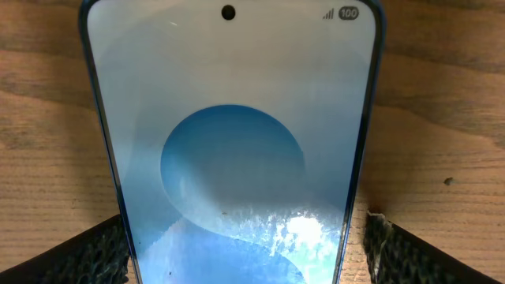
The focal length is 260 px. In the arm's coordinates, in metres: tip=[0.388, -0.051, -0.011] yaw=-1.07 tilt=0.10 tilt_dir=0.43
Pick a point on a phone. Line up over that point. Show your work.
Phone: at (233, 79)
Spot straight below the gripper: (251, 233)
Error right in the picture ≈ -0.006 m
Error up in the picture ≈ 0.057 m
Picture right, in the arm's axes = (cos(yaw), sin(yaw)) = (cos(-1.07), sin(-1.07)) = (0.480, -0.877)
Picture up, in the arm's axes = (-sin(yaw), cos(yaw)) = (0.877, 0.480)
Move = error right × picture right + error up × picture up = -0.006 × (0.480, -0.877) + 0.057 × (0.877, 0.480) = (0.047, 0.033) m
Goal = tip + move = (0.388, -0.051) + (0.047, 0.033) = (0.435, -0.018) m
Length of the move = √(0.047² + 0.033²) = 0.057 m
Lined up before the move (within 0.02 m)? 0.057 ≥ 0.02, so no
